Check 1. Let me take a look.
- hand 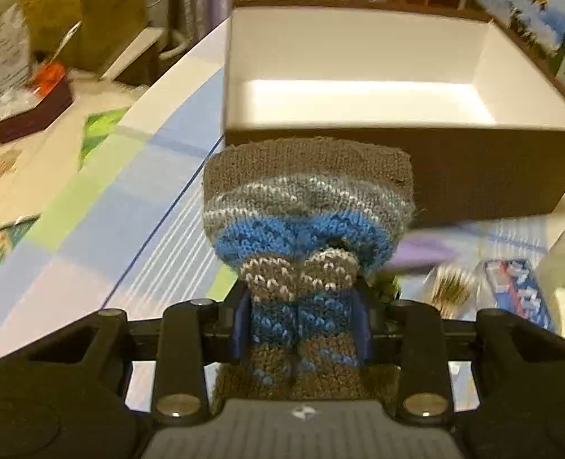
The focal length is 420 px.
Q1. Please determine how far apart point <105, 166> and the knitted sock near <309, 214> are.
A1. approximately 0.345 metres

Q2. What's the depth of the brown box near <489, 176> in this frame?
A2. approximately 0.335 metres

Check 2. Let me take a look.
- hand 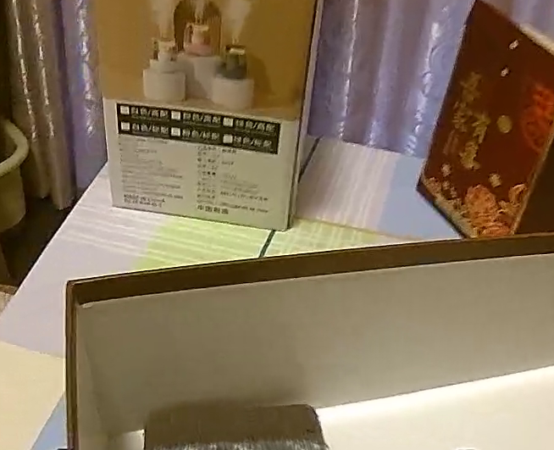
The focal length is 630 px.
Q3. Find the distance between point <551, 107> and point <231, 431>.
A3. approximately 0.263 metres

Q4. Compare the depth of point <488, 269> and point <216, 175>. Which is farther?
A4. point <216, 175>

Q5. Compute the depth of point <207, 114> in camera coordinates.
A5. approximately 0.399 metres

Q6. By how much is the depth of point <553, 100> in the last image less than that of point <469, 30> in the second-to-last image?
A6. 0.114 metres

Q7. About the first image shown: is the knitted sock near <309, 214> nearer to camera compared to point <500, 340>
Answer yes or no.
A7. no

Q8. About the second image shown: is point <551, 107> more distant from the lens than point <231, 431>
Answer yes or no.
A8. yes

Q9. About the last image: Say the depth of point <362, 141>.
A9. approximately 1.478 metres

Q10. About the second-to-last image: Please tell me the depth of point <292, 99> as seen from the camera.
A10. approximately 0.493 metres

